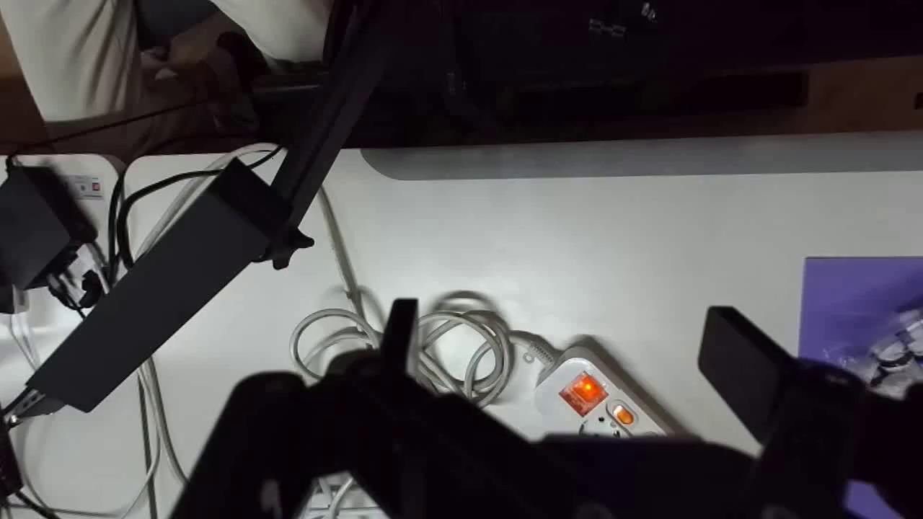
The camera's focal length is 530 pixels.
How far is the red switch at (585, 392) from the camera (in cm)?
51.6
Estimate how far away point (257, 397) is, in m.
0.103
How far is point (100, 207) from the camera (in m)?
0.653
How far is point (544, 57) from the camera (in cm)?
53.3
